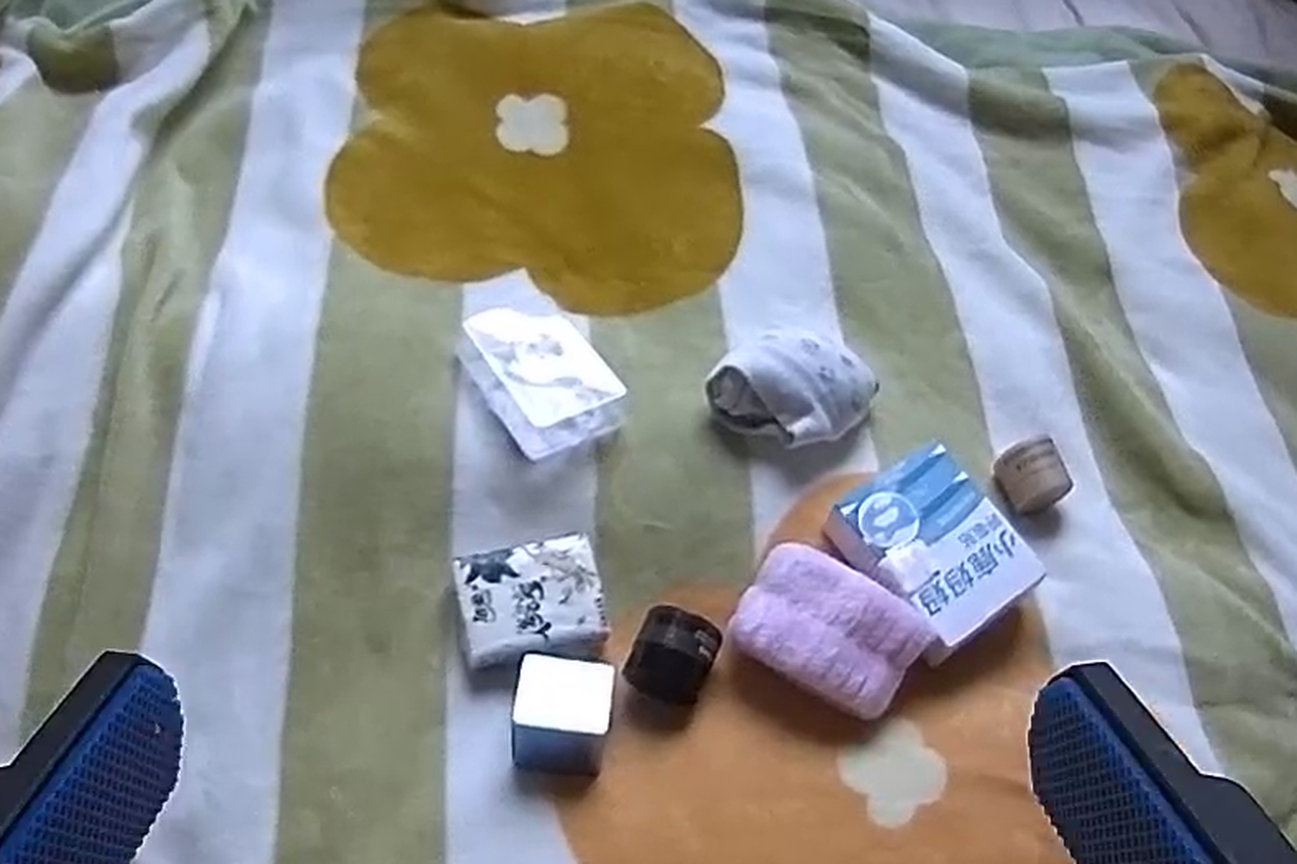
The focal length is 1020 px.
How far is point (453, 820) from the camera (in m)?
0.409
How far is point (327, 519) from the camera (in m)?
0.487
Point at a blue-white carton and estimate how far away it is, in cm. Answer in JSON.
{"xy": [936, 559], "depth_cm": 45.8}
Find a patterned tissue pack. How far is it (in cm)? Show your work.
Position in the image: (527, 600)
Edges: (461, 611), (601, 595)
Apparent span = √((601 − 461)² + (611 − 595)²) = 141 px
Physical span ≈ 6.5 cm
Depth = focal length × physical span / apparent span = 1020 × 6.5 / 141 = 47.0 cm
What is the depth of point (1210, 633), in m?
0.446
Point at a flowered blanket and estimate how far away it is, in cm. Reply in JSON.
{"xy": [114, 293], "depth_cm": 52.6}
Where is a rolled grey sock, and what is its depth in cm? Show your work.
Position in the image: (788, 390)
Edges: (717, 365), (868, 414)
Apparent span = √((868 − 717)² + (414 − 365)²) = 159 px
Physical span ≈ 8.3 cm
Depth = focal length × physical span / apparent span = 1020 × 8.3 / 159 = 53.2 cm
